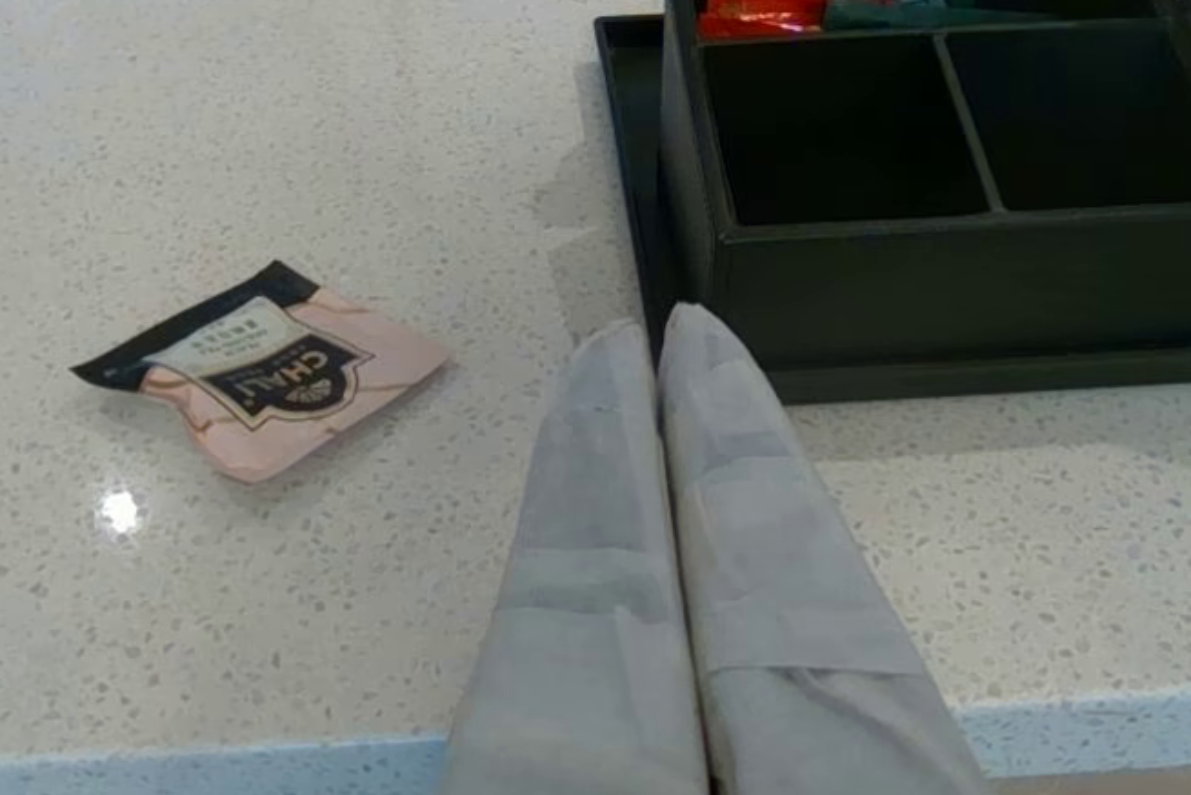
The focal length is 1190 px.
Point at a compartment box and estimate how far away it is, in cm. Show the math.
Pixel: (959, 190)
Opposite edges: (959, 28), (972, 353)
Span in the image = sqrt((972 - 959)^2 + (353 - 28)^2) = 325 px
Physical span ≈ 9.9 cm
Distance = focal length * physical span / span in the image = 1190 * 9.9 / 325 = 36.2 cm
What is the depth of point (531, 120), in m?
0.495
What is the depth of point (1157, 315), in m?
0.352
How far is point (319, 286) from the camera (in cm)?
42.1
